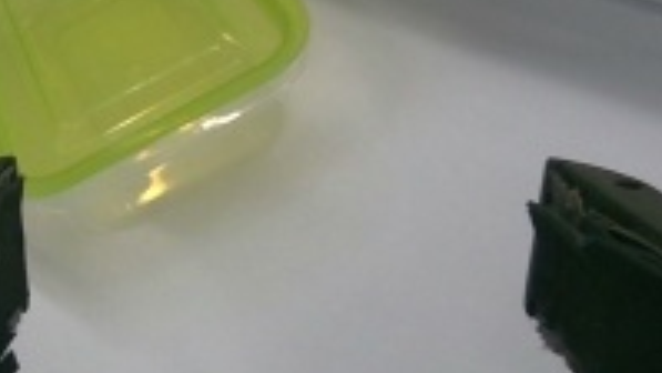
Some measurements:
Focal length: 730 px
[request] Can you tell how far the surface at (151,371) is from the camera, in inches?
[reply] Approx. 8.6 in
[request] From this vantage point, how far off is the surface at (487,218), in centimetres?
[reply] Approx. 23.5 cm
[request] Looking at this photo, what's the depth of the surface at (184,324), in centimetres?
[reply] Approx. 22.6 cm
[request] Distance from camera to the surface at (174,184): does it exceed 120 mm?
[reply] Yes
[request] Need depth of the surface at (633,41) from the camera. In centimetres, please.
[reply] Approx. 26.2 cm
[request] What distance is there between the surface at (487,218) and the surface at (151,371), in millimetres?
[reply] Approx. 114 mm
